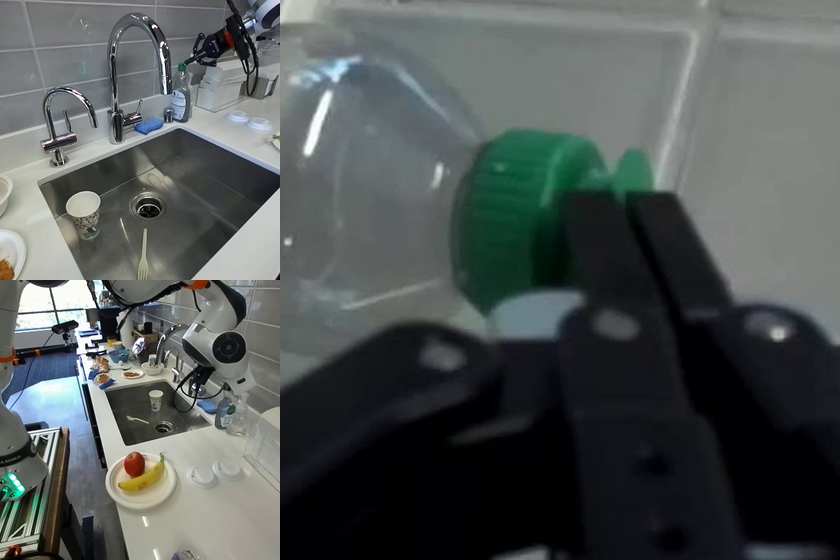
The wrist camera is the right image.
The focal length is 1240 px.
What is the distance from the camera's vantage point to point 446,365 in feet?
0.394

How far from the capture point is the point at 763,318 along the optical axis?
5.34 inches

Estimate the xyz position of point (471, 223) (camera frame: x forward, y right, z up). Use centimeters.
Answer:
(17.8, -1.3, 0.8)

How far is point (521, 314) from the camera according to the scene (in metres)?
0.144

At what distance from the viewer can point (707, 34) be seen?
27.3cm

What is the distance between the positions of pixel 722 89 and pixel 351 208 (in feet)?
0.365

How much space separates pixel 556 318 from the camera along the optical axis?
0.136 metres

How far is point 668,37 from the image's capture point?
0.276 meters

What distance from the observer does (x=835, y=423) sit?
0.109m

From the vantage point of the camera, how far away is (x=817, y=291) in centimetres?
24.9

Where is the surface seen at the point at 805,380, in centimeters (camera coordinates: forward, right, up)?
(12.3, 2.3, -0.9)

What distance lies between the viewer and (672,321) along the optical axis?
141 millimetres

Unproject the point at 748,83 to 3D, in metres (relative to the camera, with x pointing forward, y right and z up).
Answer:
(0.267, 0.039, 0.042)
